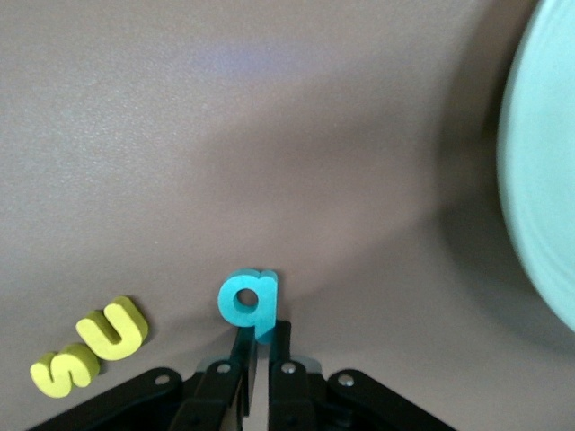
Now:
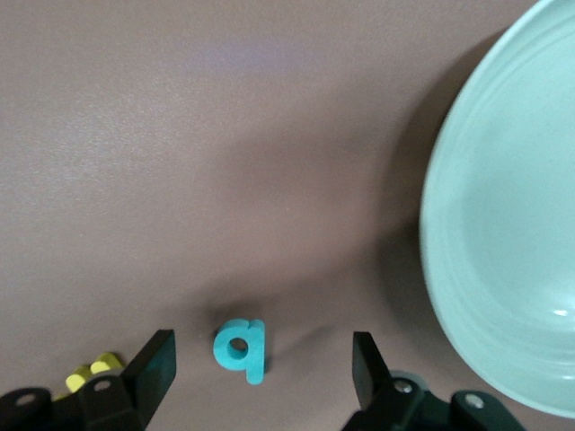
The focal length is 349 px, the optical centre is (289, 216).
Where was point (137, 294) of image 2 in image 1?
[158, 226]
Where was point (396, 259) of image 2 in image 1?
[458, 189]
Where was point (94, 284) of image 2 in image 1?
[108, 214]
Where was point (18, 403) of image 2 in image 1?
on the gripper
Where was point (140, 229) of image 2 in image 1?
[162, 147]
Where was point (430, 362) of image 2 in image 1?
[490, 312]
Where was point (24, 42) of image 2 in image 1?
out of view
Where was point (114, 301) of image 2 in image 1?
[131, 234]
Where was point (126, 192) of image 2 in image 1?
[146, 102]
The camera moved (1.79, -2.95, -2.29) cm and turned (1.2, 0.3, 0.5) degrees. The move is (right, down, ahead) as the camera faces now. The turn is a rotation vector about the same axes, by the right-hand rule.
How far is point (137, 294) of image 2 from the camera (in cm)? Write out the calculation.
Match in image 1: (158, 226)
Lens distortion: small
Corrected for the turn = (158, 226) rotated by (-1.2, -0.3, -0.5) degrees = (156, 235)
Shift in y = 235 - 294 = -59 px
Pixels from centre = 235 - 216 = 19 px
Depth = (focal length * move down - pixels from centre * move ahead) / shift = (349 * (-2.95) - 19 * (-2.29)) / (-59) = (-1029.55 - (-43.51)) / (-59) = -986.04 / (-59) = 16.7 cm
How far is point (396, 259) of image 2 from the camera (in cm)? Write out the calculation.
Match in image 1: (458, 189)
Lens distortion: small
Corrected for the turn = (458, 189) rotated by (-1.2, -0.3, -0.5) degrees = (455, 195)
Shift in y = 195 - 259 = -64 px
Pixels from centre = 195 - 216 = -21 px
Depth = (focal length * move down - pixels from centre * move ahead) / shift = (349 * (-2.95) - (-21) * (-2.29)) / (-64) = (-1029.55 - 48.09) / (-64) = -1077.64 / (-64) = 16.8 cm
